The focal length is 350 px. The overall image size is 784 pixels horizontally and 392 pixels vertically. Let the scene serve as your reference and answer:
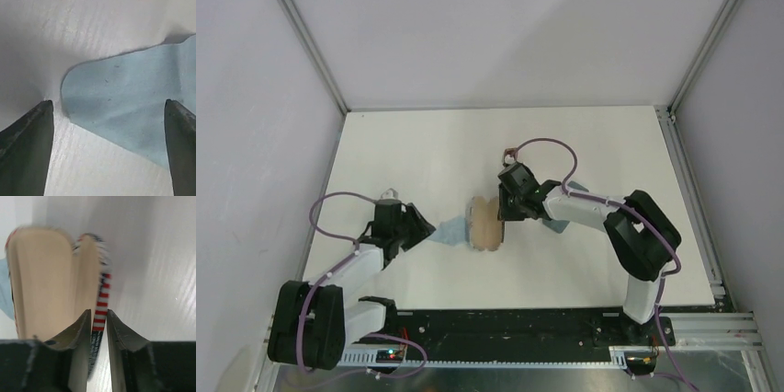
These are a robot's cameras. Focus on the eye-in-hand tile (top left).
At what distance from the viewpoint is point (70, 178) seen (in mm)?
172

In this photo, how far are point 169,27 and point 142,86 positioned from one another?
3.3cm

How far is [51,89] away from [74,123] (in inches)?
0.83

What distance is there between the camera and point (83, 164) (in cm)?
17.3

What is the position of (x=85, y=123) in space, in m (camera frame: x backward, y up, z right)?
(-0.166, -0.012, -0.006)

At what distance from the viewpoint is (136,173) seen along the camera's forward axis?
0.19 meters

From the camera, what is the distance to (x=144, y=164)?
191mm

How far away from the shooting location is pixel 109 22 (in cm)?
15.4

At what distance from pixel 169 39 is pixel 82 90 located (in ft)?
0.17

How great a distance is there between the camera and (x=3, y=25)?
5.28 inches

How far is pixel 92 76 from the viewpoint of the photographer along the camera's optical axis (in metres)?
0.16

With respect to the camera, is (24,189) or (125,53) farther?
(125,53)

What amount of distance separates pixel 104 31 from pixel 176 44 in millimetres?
43

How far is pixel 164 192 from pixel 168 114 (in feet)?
0.26

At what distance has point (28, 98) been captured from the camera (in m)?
0.15

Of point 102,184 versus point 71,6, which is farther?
point 102,184

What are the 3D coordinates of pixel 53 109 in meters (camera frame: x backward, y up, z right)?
(-0.152, -0.005, -0.019)

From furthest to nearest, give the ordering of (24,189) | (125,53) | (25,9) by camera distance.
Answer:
(125,53), (25,9), (24,189)

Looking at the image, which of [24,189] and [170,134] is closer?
[24,189]

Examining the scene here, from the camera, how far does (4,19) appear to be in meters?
0.13

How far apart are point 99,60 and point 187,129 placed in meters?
0.06

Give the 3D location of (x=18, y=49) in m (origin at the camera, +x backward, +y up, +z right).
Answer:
(-0.140, 0.020, -0.032)

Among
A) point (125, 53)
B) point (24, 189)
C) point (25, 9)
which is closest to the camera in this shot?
point (24, 189)
